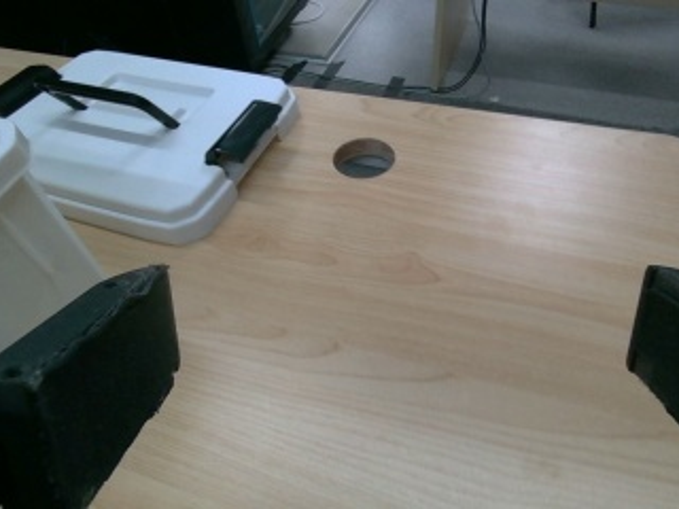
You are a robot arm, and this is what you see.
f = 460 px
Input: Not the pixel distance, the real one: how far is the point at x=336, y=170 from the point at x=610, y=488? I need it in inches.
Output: Approximately 10.4 in.
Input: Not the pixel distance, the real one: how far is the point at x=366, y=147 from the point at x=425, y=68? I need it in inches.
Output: Approximately 54.0 in.
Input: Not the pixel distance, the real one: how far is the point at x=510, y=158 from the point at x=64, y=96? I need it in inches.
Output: Approximately 14.2 in.
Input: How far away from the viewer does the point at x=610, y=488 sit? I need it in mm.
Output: 205 mm from the camera.
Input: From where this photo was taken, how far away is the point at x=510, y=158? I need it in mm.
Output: The depth is 351 mm.
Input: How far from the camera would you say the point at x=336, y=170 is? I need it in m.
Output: The camera is 0.359 m from the point at x=336, y=170.
